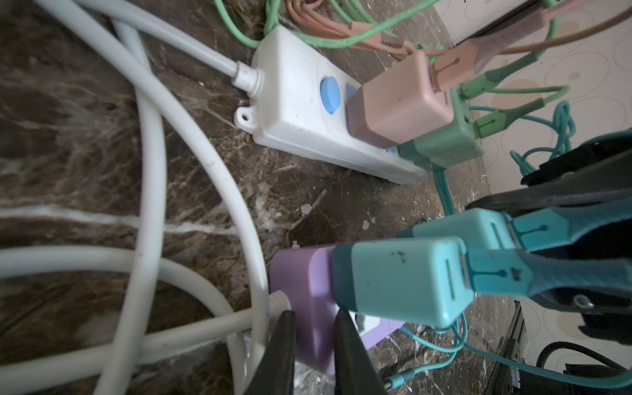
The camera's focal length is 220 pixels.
<question>Can u tell how long the teal rectangular plastic plug block located at (398, 278) is
Give it in millimeters. No need to be exact. Answer in a sentence.</question>
<answer>Based on the photo, the length of the teal rectangular plastic plug block located at (398, 278) is estimated at 51mm.</answer>
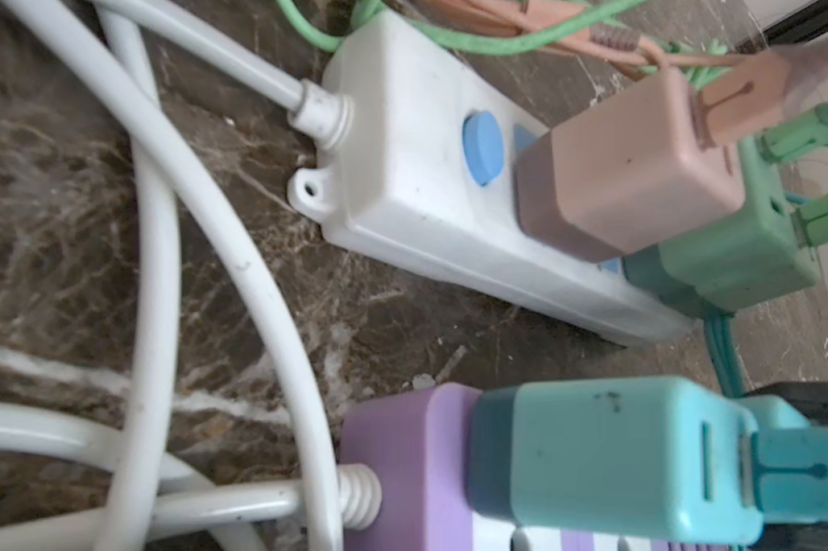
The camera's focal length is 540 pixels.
<question>Can u tell how long the teal cube-shaped plastic charger plug located at (608, 453) is
Give it in millimeters. No need to be exact. Answer in a sentence.</question>
<answer>Based on the photo, the length of the teal cube-shaped plastic charger plug located at (608, 453) is estimated at 52mm.</answer>
